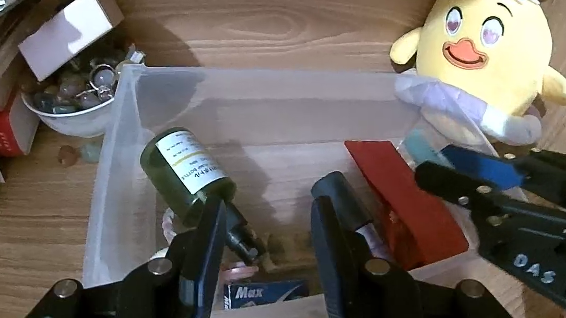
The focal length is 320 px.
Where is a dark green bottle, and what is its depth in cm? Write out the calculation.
Location: (175, 161)
Edges: (180, 220), (229, 178)
Size in pixels = sqrt((229 - 180)^2 + (220 - 178)^2) = 65 px
Physical size ≈ 3.8 cm
Depth = focal length * physical size / size in pixels = 320 * 3.8 / 65 = 18.7 cm
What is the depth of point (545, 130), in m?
0.275
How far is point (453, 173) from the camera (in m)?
0.155
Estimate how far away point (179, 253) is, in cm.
8.2
